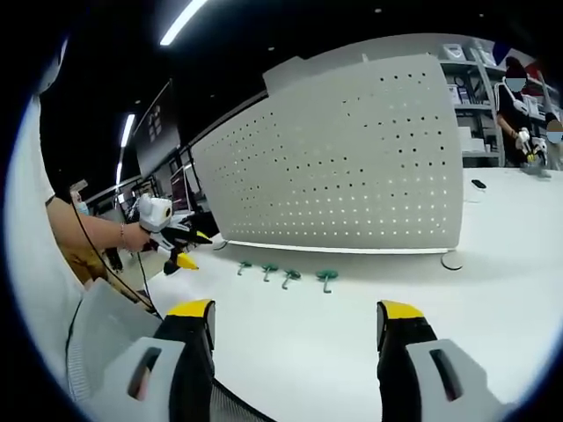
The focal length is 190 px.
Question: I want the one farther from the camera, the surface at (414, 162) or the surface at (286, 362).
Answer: surface at (414, 162)

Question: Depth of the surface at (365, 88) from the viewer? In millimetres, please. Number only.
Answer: 243

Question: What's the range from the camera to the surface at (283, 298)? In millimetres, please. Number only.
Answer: 321

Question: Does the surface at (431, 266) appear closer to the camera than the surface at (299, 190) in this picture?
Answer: Yes

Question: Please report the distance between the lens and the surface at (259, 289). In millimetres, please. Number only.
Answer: 362

